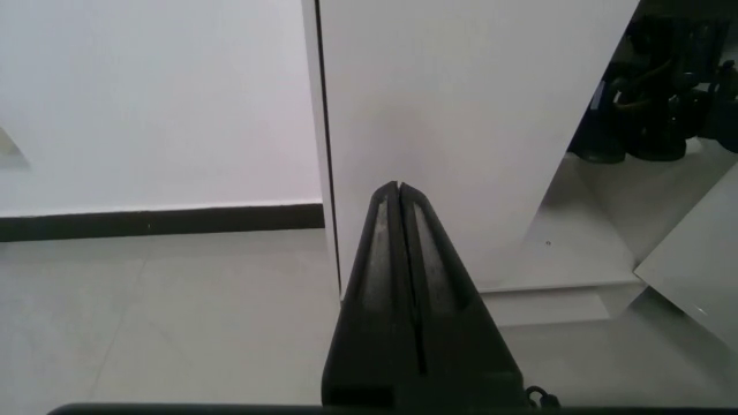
the spot at (183, 208) distance from viewpoint (centimeters): 64.7
measured distance the spot at (377, 133) to the spot at (100, 190) (centimeters): 54.9
the spot at (507, 200) z-depth (centimeters): 37.0
camera depth of the spot at (99, 326) (centimeters): 57.8
the spot at (164, 294) camera depth (centimeters): 61.1
